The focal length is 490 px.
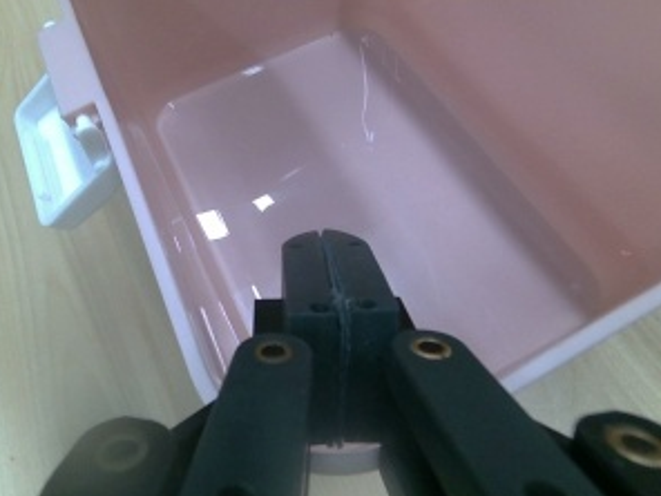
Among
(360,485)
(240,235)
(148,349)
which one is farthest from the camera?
(240,235)

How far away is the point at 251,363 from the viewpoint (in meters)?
0.068

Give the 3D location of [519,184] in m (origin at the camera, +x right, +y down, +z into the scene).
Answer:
(0.088, -0.030, 0.238)

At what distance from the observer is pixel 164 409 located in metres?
0.197

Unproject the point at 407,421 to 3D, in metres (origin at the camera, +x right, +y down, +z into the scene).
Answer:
(0.010, 0.024, 0.069)

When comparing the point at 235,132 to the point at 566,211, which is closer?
the point at 566,211

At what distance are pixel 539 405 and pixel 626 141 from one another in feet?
0.357

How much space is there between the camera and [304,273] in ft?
0.306

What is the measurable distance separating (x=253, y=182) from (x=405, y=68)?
106 millimetres

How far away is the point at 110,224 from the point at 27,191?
2.17 inches

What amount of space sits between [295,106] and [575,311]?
16.5cm

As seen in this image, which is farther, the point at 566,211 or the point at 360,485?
the point at 566,211

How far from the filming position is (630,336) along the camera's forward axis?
0.700ft

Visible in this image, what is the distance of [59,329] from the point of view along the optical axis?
0.212 metres

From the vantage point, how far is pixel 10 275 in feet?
0.732

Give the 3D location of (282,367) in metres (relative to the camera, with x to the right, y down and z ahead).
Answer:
(-0.007, 0.017, 0.068)

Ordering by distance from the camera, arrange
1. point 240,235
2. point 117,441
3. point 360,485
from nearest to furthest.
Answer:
point 117,441 → point 360,485 → point 240,235

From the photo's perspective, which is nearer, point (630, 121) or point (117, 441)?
point (117, 441)

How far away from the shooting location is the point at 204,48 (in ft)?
0.811

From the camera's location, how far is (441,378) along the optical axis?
6.7cm

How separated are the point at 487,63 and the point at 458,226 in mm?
80

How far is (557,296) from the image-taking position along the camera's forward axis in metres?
0.219
